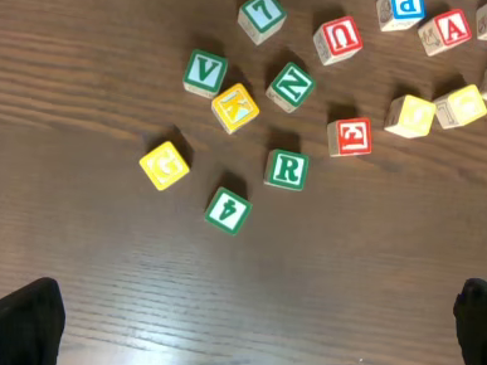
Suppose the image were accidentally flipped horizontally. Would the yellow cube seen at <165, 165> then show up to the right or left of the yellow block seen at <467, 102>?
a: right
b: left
a
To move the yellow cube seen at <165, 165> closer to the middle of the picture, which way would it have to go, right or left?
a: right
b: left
a
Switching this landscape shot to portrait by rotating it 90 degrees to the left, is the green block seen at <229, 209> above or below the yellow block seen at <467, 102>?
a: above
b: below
b
